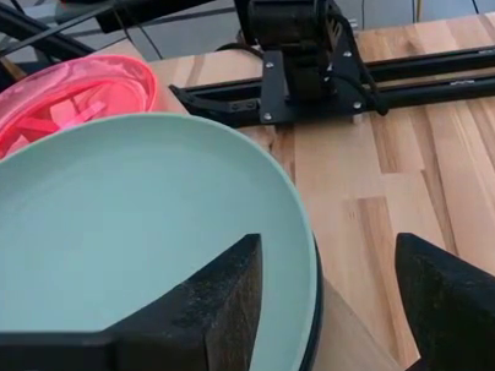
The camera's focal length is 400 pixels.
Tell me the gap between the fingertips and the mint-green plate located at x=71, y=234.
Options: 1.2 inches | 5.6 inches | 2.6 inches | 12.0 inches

5.6 inches

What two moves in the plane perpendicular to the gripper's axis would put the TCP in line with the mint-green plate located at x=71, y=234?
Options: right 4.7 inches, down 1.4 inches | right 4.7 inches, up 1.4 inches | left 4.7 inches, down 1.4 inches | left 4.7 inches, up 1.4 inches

left 4.7 inches, down 1.4 inches

